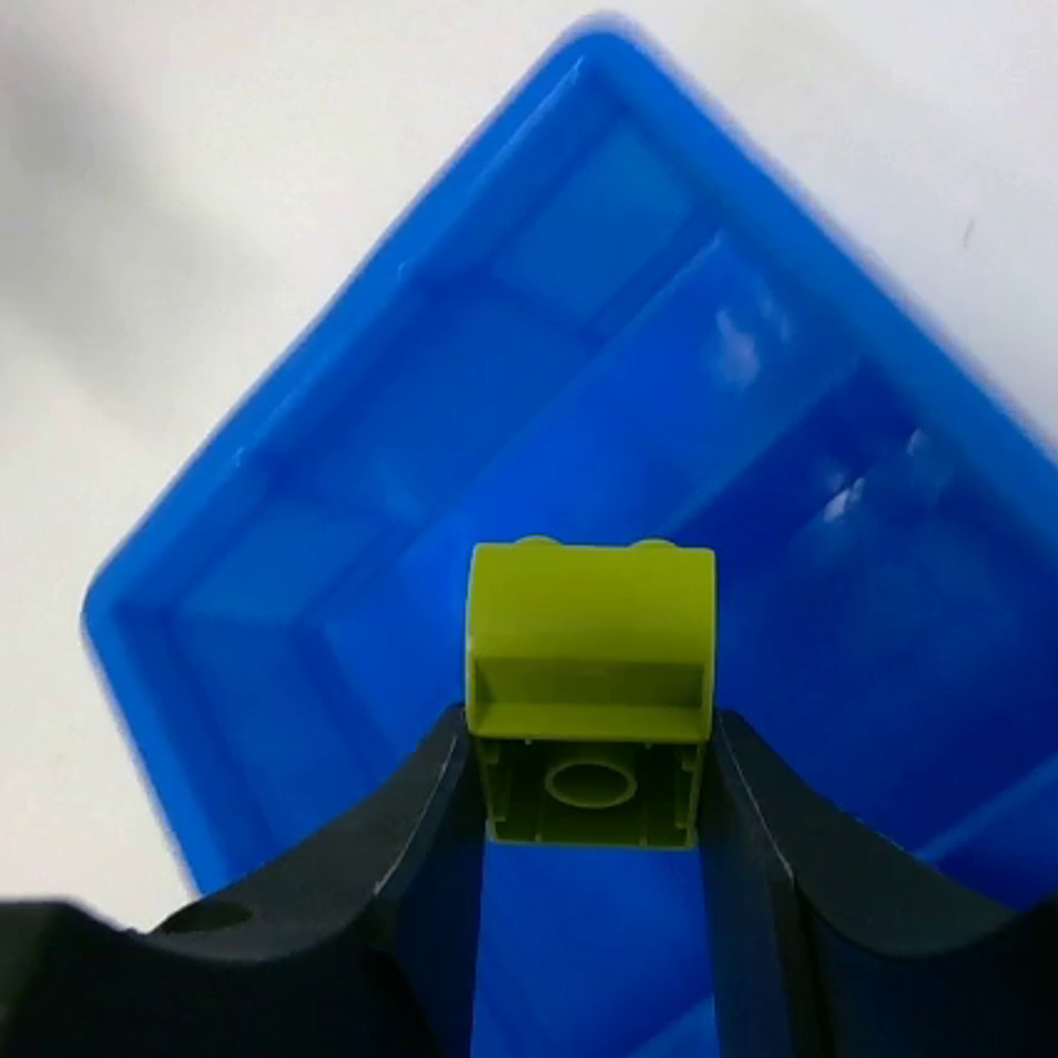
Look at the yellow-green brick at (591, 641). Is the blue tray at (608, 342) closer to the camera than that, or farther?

Farther

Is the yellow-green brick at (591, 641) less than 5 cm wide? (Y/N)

Y

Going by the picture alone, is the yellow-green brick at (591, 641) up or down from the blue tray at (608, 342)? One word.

Down

